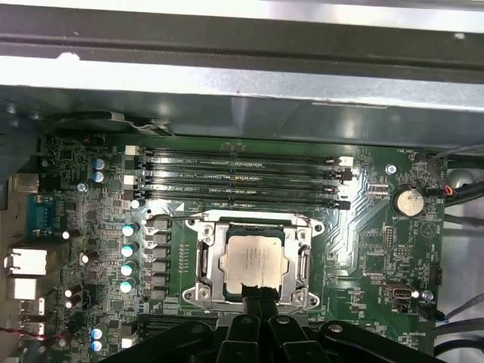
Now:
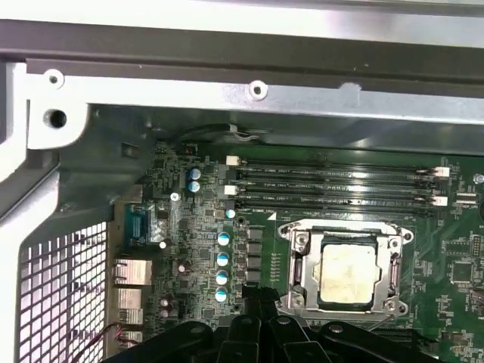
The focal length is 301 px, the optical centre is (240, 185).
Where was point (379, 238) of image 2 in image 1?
[286, 229]
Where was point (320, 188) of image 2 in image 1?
[227, 179]
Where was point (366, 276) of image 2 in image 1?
[273, 268]
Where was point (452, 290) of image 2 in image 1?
[365, 282]
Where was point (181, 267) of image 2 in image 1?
[84, 257]
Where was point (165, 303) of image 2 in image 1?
[69, 294]
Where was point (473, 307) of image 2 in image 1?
[385, 299]
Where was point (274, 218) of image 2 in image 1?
[182, 209]
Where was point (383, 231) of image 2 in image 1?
[293, 222]
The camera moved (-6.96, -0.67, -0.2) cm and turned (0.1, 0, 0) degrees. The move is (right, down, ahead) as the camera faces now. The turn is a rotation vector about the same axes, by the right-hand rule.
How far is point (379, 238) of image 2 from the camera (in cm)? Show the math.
Same point in image 1: (286, 229)
Lens distortion: small
Without the rotation = (286, 229) rotated by (-0.1, 0, 0) degrees = (286, 230)
Parallax in x = 286 − 379 = -93 px
Pixels from centre = 286 − 240 = 46 px
Depth = (focal length × move right − pixels from centre × move ahead) / parallax = (301 × (-6.96) − 46 × (-0.2)) / (-93) = (-2094.96 − (-9.2)) / (-93) = -2085.76 / (-93) = 22.4 cm
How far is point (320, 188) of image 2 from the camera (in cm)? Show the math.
Same point in image 1: (227, 179)
Lens distortion: small
Without the rotation = (227, 179) rotated by (-0.1, 0, 0) degrees = (227, 180)
Parallax in x = 227 − 320 = -93 px
Pixels from centre = 227 − 240 = -13 px
Depth = (focal length × move right − pixels from centre × move ahead) / parallax = (301 × (-6.96) − (-13) × (-0.2)) / (-93) = (-2094.96 − 2.6) / (-93) = -2097.56 / (-93) = 22.6 cm
